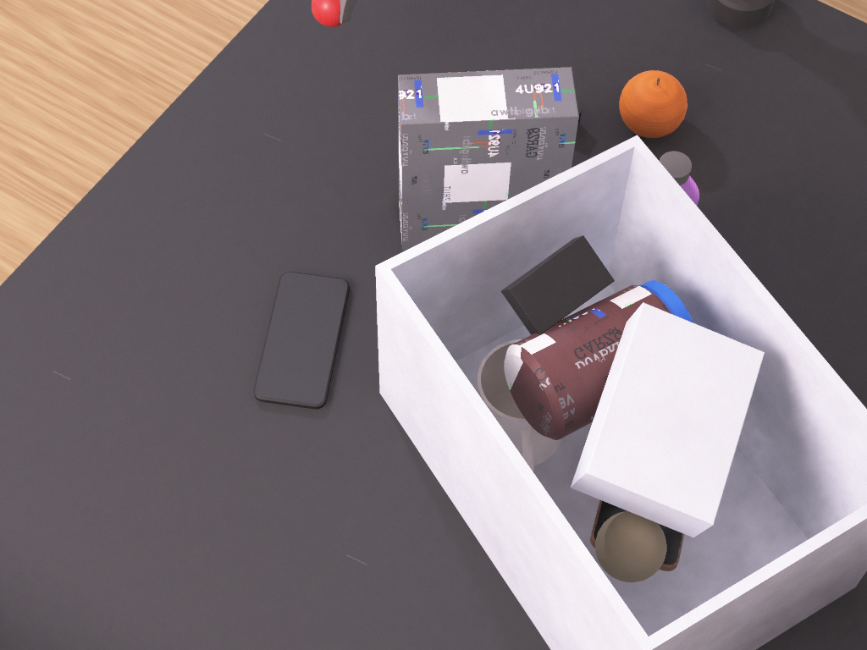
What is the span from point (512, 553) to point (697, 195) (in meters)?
0.387

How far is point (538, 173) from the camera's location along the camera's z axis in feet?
4.736

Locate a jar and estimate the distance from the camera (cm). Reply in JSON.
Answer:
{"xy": [577, 359], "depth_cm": 127.0}

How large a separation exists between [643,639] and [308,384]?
1.522 feet

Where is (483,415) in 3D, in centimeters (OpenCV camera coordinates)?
(3.8, 7.0, 120.1)

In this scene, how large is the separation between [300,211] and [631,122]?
347 millimetres

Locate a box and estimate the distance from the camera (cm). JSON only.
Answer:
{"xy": [669, 421], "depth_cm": 121.4}

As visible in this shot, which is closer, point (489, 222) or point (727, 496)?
point (489, 222)

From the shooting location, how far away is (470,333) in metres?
1.444

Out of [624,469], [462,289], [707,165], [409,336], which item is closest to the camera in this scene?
[624,469]

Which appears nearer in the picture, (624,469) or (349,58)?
(624,469)

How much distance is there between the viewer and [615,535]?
122.9cm

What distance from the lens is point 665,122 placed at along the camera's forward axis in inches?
61.85

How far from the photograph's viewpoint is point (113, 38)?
8.074 feet

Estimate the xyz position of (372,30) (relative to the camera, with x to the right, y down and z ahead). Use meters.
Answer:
(-0.066, -0.317, 1.683)

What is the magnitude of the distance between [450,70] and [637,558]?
2.108ft

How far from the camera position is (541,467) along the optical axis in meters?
1.418

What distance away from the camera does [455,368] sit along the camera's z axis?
122.1cm

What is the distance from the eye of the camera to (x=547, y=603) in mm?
1276
